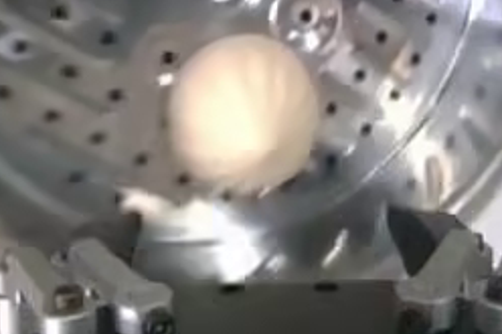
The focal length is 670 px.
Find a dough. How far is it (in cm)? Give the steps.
Location: (241, 104)
Edges: (243, 35), (243, 193)
Size in the image = 193 - 35 = 158 px
Real size: about 7.2 cm
Depth = focal length * real size / size in the image = 670 * 7.2 / 158 = 30.5 cm
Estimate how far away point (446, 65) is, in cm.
36.0
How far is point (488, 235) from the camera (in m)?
0.60
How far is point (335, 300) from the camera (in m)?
0.17
